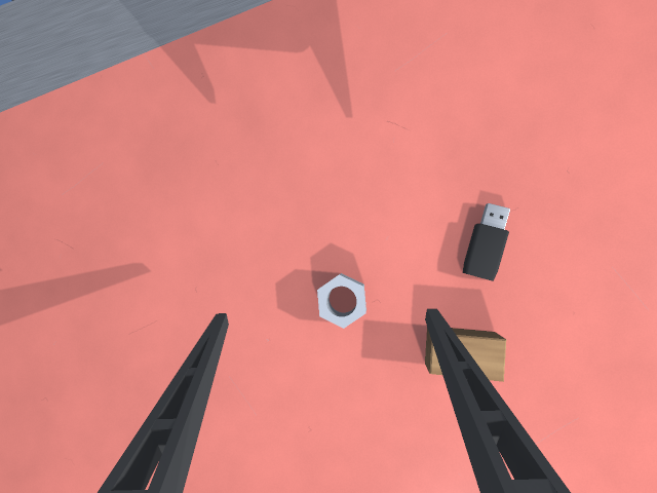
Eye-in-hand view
How far is the spot at <76, 421> from where the picture was taken, in centimetres?
Answer:
22.9 centimeters
Checking: how far is the spot at <237, 348> from the plug at pixel <488, 243>, in centimetres?
Answer:
15.7 centimeters
The block at pixel <479, 347> is how far from the nut at pixel <336, 314>, in centimetres?
Answer:
7.6 centimeters
